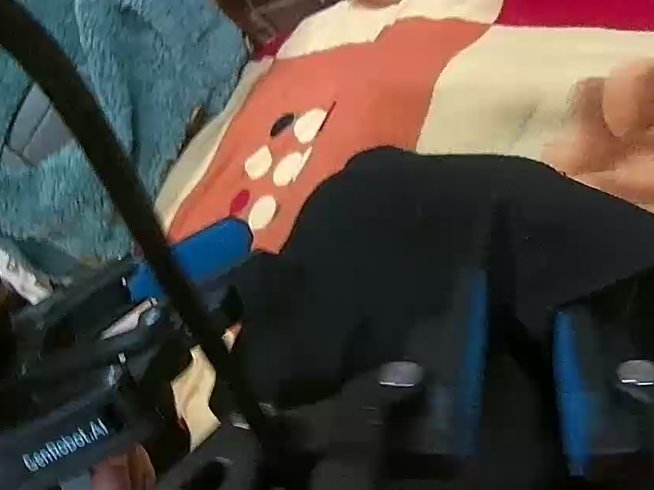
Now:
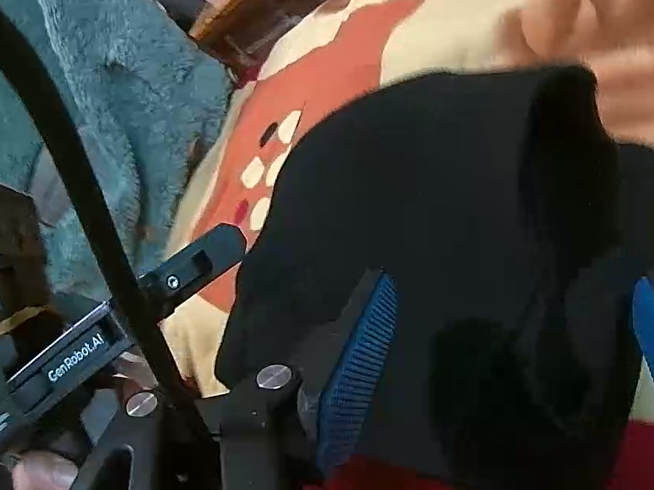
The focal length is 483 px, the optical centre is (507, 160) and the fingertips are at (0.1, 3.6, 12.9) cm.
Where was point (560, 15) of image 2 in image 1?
[646, 100]
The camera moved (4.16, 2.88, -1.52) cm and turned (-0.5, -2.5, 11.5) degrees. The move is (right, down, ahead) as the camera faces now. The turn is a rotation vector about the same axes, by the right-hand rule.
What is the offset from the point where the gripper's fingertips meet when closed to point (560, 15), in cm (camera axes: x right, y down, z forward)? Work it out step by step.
Match in image 1: (646, 100)
Lens distortion: small
With the camera's turn undone = (646, 100) rotated by (0.5, 2.5, -11.5) degrees = (654, 66)
Disparity in x = 654 - 560 = 94 px
Pixels from centre = 654 - 507 = 147 px
Depth = (focal length * move right - pixels from centre * move ahead) / disparity = (483 * 4.16 - 147 * (-1.52)) / 94 = (2009.28 - (-223.44)) / 94 = 2232.72 / 94 = 23.8 cm
Right of the camera ≈ 2.7 cm
Down from the camera ≈ -7.4 cm
From the fingertips = (right, down, depth) - fingertips = (2.7, -7.4, 23.8) - (0.1, 3.6, 12.9) = (2.6, -11.0, 10.9) cm
Is that point where the fingertips would close? no
